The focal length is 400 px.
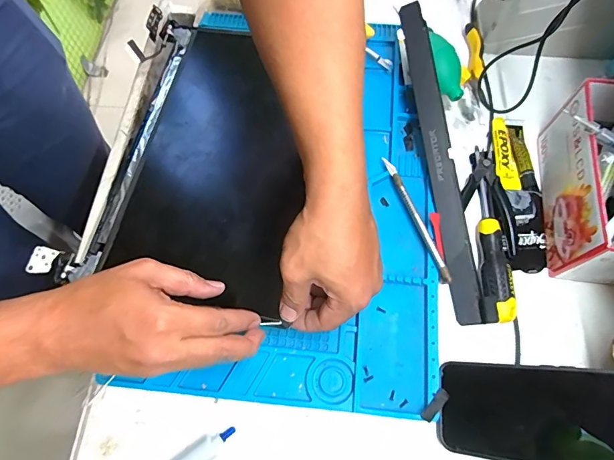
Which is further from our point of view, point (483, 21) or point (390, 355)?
point (483, 21)

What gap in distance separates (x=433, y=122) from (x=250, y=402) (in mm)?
340

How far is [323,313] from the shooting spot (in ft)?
1.122

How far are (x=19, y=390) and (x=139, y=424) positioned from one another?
0.999 meters

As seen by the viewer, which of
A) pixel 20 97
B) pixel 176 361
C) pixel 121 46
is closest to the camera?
pixel 176 361

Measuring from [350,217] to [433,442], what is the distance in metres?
0.218

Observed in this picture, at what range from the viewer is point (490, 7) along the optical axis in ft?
1.684

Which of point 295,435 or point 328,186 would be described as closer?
point 328,186

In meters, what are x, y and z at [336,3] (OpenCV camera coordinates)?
(0.020, -0.153, 0.268)

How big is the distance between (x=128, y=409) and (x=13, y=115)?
0.381 meters

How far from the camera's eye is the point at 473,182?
1.442 feet

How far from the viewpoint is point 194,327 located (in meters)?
0.298

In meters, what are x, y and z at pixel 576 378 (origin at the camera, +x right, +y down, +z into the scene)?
(0.205, 0.113, 0.301)

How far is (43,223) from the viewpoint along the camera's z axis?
0.767 m

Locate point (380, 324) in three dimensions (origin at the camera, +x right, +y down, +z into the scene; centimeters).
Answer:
(7.2, 9.3, 39.0)

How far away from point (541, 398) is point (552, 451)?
3.7cm

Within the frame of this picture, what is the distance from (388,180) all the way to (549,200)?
16.8 centimetres

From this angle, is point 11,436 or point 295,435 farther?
point 11,436

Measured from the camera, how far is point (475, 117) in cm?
45.3

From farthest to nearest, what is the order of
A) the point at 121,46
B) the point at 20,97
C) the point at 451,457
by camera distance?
1. the point at 121,46
2. the point at 20,97
3. the point at 451,457

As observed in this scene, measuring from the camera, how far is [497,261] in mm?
388

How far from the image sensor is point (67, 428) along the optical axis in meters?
1.073

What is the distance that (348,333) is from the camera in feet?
1.255
